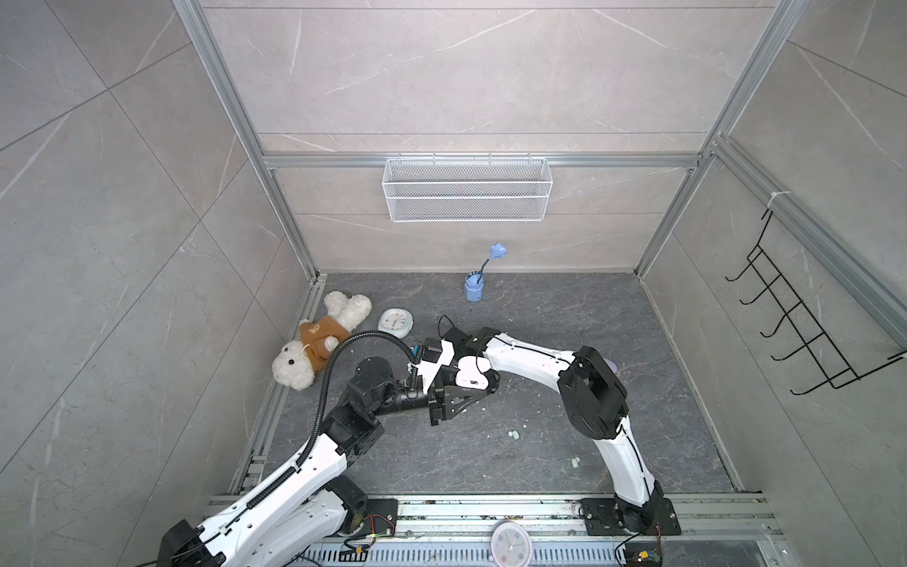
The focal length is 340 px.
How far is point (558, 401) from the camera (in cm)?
92.9
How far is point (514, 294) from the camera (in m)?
1.17
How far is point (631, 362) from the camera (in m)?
1.01
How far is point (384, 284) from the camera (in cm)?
119.7
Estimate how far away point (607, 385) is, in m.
0.58
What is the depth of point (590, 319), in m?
1.11
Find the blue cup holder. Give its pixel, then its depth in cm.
(474, 286), 109.4 cm
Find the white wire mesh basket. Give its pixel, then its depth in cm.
(514, 194), 89.9 cm
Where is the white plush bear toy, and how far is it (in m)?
(346, 313), 0.979 m
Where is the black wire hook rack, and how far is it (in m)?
(837, 373), 0.590 m
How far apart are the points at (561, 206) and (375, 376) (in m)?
0.79
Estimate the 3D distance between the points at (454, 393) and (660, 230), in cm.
93.1
